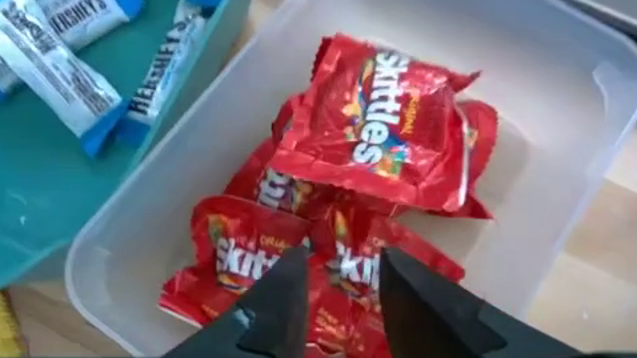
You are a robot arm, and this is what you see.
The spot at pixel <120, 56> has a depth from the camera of 22.5 cm.
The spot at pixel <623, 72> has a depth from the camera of 16.6 cm.
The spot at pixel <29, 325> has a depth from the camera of 18.9 cm.
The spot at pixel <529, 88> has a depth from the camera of 19.8 cm.
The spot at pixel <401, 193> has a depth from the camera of 15.8 cm.
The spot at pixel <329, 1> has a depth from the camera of 18.4 cm.
